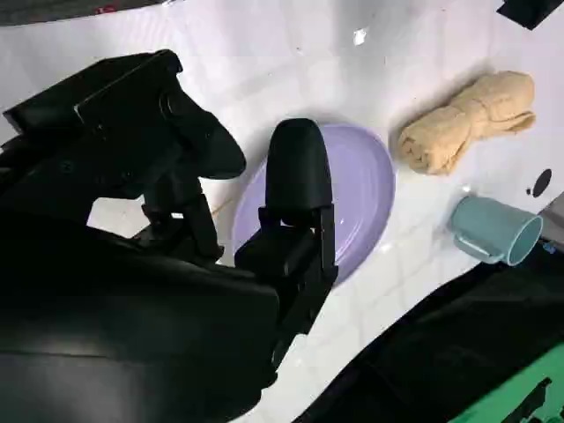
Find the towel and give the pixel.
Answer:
467,123
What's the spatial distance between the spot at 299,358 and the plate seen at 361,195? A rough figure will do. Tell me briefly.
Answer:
The distance is about 225 mm.
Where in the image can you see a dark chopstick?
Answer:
No dark chopstick in view, so I can't say.
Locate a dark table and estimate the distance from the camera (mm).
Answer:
There isn't a dark table in this view.
